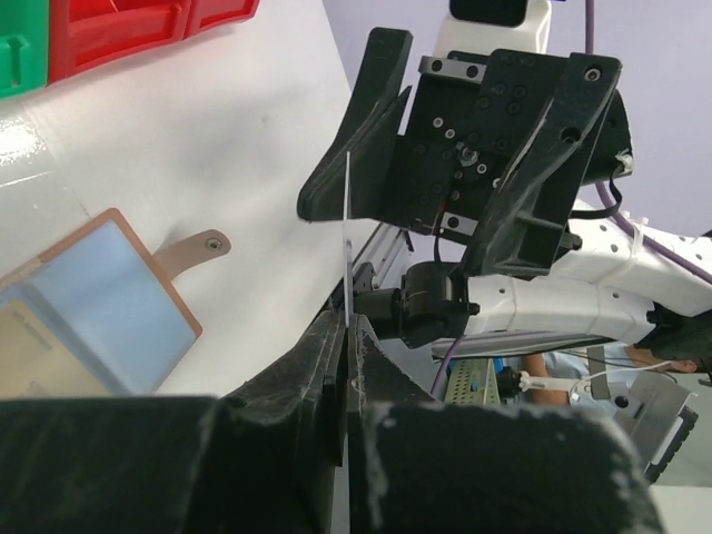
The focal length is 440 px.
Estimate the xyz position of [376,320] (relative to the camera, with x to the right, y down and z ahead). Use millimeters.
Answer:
(18, 58, 508)

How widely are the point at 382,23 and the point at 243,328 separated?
52.1 centimetres

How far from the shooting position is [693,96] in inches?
23.05

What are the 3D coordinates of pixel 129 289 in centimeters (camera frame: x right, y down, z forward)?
(-14.3, 1.1, 26.7)

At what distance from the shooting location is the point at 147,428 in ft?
0.11

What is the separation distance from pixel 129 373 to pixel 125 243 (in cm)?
8.0

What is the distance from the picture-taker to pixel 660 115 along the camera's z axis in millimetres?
607

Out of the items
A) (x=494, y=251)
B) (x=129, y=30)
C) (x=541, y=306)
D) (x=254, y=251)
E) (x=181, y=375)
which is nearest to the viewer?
(x=494, y=251)

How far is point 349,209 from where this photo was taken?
207 mm

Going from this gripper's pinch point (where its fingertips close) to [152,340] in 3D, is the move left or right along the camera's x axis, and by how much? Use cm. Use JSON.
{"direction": "left", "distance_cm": 12.8}

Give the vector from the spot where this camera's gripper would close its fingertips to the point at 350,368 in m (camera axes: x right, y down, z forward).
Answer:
(0.002, 0.005, -0.056)

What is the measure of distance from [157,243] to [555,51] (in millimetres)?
587

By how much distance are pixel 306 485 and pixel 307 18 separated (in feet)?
2.09

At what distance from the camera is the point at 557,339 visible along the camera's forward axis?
697 millimetres

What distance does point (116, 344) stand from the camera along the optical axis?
0.25 meters

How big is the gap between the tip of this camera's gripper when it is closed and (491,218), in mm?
66

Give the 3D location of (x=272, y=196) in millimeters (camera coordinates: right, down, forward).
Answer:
(-88, -74, 432)

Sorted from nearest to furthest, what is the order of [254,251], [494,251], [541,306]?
[494,251]
[254,251]
[541,306]

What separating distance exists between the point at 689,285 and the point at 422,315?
24.1 cm

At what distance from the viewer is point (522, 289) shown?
0.46 meters

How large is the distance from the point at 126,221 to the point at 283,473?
0.27m

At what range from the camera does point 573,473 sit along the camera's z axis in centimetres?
3.1

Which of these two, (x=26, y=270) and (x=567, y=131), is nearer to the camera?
(x=567, y=131)

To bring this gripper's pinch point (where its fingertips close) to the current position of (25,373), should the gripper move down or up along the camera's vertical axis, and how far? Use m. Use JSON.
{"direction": "down", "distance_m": 0.032}

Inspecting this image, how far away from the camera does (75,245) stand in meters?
0.24

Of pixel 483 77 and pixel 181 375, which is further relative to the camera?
pixel 181 375

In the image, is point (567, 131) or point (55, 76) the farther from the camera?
point (55, 76)
